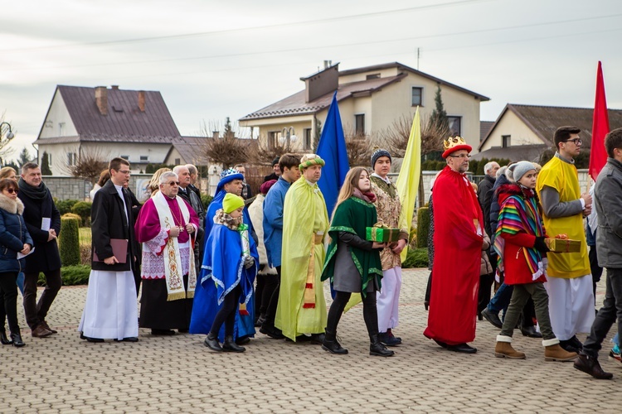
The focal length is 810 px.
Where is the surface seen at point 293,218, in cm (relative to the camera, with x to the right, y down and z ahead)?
(-18, 12, 852)

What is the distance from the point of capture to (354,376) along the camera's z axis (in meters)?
6.95

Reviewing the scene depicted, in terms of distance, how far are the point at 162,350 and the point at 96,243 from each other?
146 cm

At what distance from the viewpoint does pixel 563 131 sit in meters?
7.95

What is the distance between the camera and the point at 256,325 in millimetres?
9844

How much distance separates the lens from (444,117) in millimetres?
52594

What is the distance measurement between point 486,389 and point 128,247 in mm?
4408

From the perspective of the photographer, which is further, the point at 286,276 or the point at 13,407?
the point at 286,276

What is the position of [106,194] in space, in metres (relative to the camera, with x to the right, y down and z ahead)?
(-2.25, -0.13, 8.92)

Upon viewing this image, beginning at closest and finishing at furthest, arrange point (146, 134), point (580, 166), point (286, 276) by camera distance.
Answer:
point (286, 276) < point (580, 166) < point (146, 134)

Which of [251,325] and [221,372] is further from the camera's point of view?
[251,325]

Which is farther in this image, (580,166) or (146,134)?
(146,134)

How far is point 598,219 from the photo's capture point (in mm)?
6953

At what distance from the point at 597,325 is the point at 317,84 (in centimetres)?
4676

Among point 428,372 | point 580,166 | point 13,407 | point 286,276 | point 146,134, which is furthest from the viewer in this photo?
point 146,134

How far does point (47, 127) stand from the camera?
7238 centimetres

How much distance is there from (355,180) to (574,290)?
244 cm

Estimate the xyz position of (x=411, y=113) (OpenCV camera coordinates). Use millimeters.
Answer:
(6559, -6073, 52844)

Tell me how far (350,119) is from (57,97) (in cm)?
3045

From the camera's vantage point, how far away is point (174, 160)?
230 feet

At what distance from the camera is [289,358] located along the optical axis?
7824mm

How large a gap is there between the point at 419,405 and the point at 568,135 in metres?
3.39

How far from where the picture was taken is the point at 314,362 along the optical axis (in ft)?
25.0
